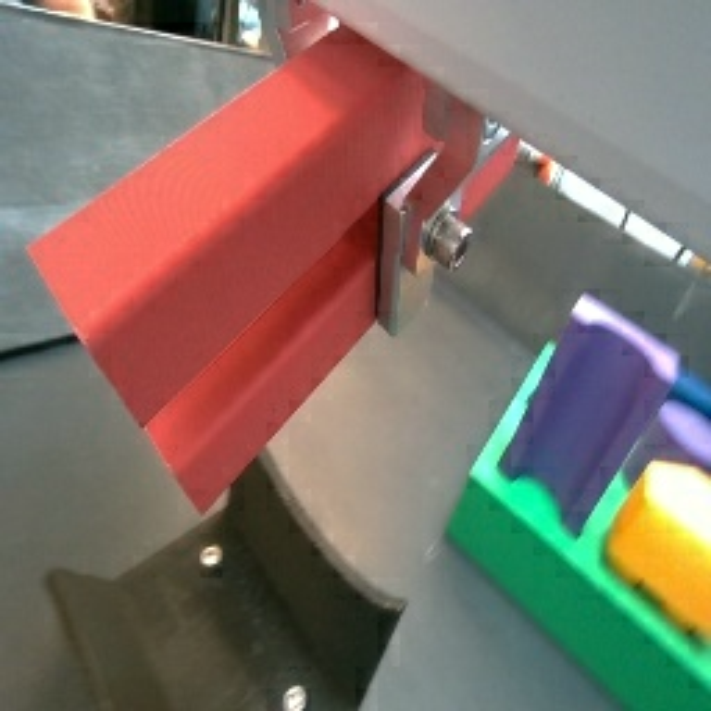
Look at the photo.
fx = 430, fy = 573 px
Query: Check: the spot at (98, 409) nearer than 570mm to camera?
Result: yes
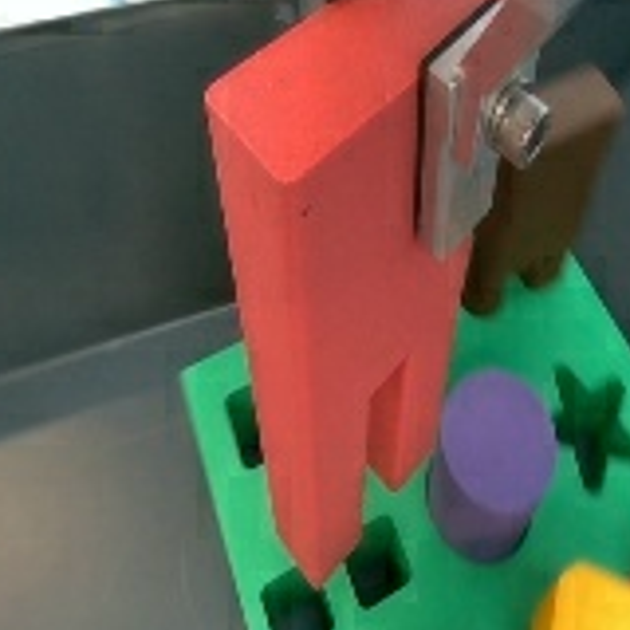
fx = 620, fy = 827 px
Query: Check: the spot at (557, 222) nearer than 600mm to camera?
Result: yes
